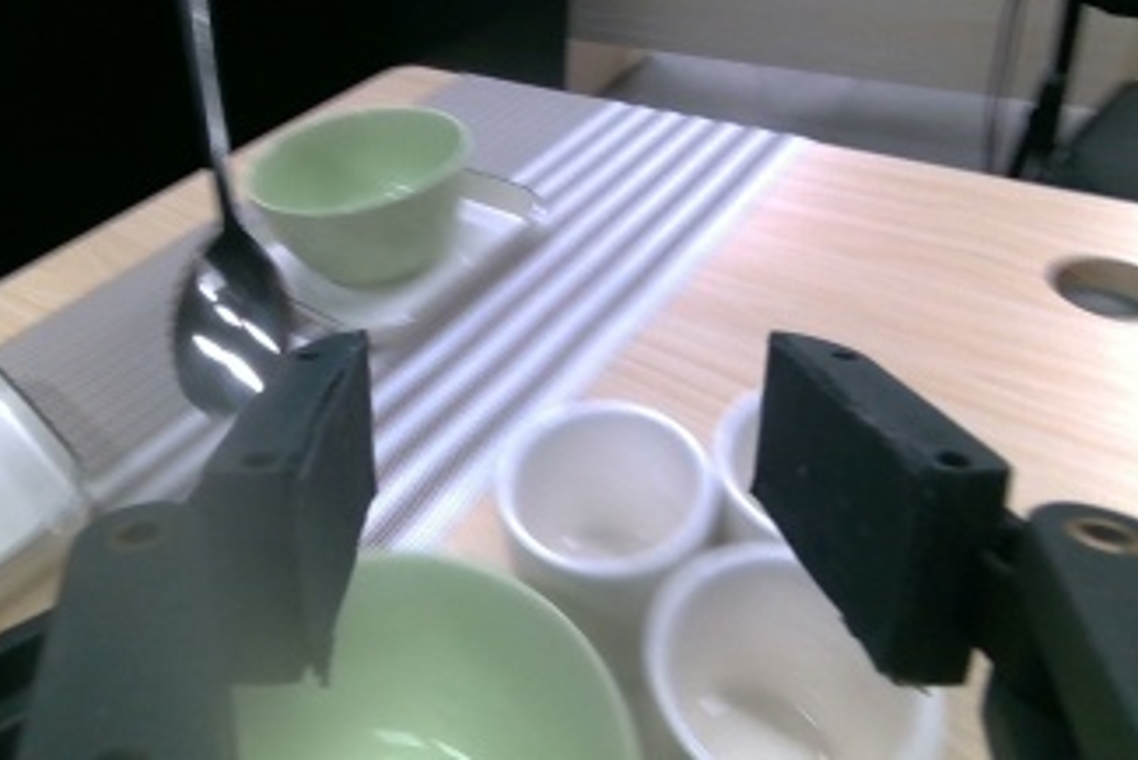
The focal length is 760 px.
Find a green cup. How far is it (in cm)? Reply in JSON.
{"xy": [355, 180], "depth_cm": 46.2}
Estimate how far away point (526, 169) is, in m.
0.51
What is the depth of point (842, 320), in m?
0.36
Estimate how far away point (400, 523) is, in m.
0.30
